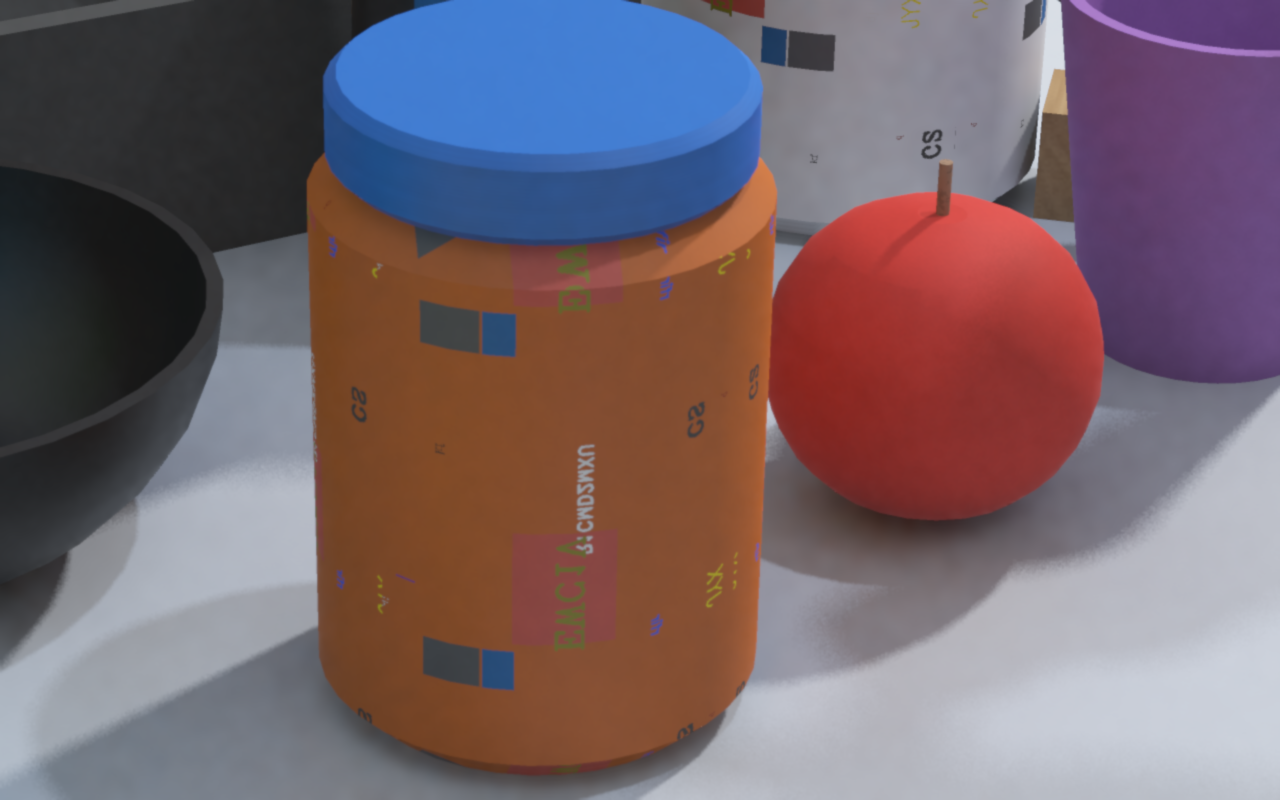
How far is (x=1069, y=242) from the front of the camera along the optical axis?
29.06 inches

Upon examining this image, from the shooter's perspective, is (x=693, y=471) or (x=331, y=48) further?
(x=331, y=48)

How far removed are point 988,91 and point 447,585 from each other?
24.0cm

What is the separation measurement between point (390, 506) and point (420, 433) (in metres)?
0.016

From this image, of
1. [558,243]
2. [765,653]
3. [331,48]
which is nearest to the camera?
[558,243]

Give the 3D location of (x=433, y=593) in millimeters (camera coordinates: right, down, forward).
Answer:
(-33, 31, 535)

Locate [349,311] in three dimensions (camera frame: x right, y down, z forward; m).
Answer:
(-0.045, -0.014, 0.523)

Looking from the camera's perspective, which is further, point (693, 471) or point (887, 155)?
point (887, 155)

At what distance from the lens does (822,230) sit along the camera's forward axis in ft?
2.048

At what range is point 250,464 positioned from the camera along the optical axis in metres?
0.643

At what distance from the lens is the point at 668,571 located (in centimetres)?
53.7

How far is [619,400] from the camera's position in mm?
517

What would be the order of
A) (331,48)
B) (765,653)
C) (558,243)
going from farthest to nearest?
1. (331,48)
2. (765,653)
3. (558,243)

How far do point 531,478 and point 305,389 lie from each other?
0.519 feet

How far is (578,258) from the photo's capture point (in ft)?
1.666

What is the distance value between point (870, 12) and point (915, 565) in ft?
0.470

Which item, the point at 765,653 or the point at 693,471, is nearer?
the point at 693,471

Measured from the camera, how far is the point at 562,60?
533mm

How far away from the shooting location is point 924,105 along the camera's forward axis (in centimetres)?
72.0

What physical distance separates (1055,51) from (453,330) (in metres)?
0.357

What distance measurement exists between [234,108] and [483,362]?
0.215 meters

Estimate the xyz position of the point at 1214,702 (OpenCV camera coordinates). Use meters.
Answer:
(0.098, 0.052, 0.578)

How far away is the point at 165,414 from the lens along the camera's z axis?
0.578m
